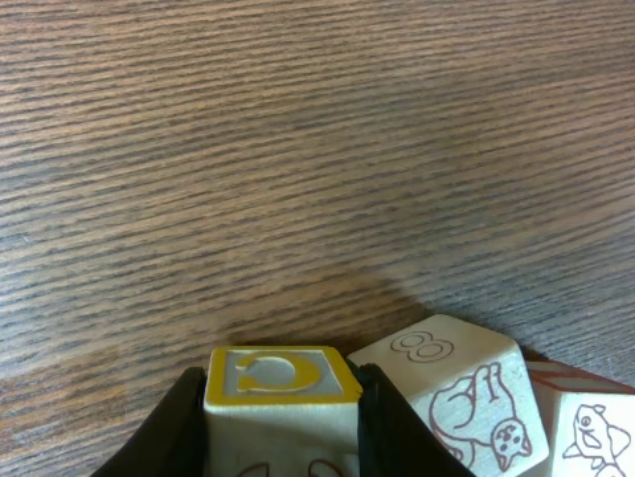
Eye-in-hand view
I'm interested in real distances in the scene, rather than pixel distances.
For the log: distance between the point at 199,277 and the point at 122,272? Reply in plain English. 1.8 cm or so.
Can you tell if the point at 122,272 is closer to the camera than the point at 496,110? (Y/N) Y
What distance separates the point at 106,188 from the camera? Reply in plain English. It's about 9.9 cm away.
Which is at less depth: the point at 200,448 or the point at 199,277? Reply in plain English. The point at 200,448 is closer to the camera.
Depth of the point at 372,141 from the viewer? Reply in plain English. It's 12.0 cm away.
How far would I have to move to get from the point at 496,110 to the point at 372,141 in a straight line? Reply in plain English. Estimated: 4.2 cm.
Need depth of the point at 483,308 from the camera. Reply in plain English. Maybe 13.2 cm.
